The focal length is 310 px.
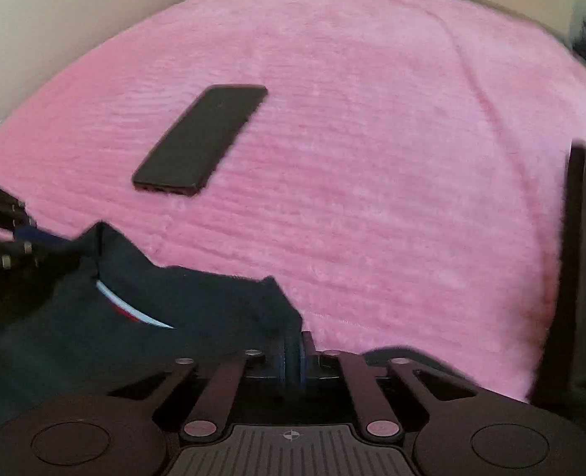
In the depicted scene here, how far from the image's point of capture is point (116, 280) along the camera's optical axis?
0.19m

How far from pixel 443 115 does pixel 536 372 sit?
0.924ft

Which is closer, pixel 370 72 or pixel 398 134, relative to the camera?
pixel 398 134

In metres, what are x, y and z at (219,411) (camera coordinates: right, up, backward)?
(-0.016, -0.039, -0.060)

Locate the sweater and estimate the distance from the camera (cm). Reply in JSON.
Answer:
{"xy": [84, 317], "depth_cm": 17.3}

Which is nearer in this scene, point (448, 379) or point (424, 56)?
point (448, 379)

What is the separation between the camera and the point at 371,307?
19.1cm

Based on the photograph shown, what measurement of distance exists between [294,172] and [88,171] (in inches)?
10.00

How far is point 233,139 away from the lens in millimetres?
300

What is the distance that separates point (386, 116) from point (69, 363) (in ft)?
1.19

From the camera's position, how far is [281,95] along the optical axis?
1.141 feet

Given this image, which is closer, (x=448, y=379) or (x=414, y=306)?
(x=448, y=379)

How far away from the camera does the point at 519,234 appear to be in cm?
21.2

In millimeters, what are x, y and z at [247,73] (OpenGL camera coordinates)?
(-63, 236, -394)

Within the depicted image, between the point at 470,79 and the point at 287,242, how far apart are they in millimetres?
396

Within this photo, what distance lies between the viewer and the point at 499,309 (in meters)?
0.18

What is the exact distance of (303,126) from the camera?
0.30m

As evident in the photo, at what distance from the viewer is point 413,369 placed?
79 mm
